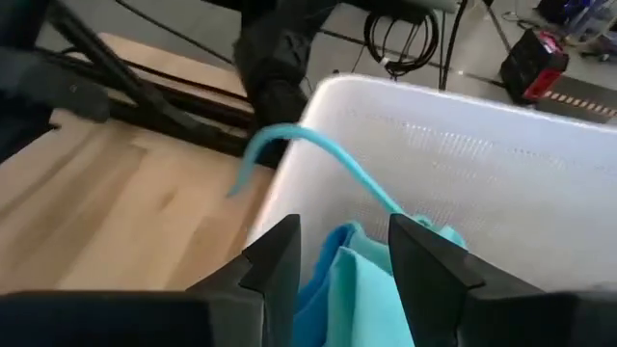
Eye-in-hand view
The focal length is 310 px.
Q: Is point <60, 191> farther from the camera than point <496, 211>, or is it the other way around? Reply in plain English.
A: It would be point <60, 191>.
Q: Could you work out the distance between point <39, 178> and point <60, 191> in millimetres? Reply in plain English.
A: Just about 31 millimeters.
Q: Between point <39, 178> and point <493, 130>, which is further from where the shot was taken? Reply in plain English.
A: My answer is point <39, 178>.
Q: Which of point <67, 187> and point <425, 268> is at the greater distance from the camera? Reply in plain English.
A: Farther: point <67, 187>
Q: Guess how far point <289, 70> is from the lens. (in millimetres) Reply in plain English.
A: Approximately 324 millimeters.
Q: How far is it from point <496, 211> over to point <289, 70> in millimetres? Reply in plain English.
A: Approximately 239 millimeters.
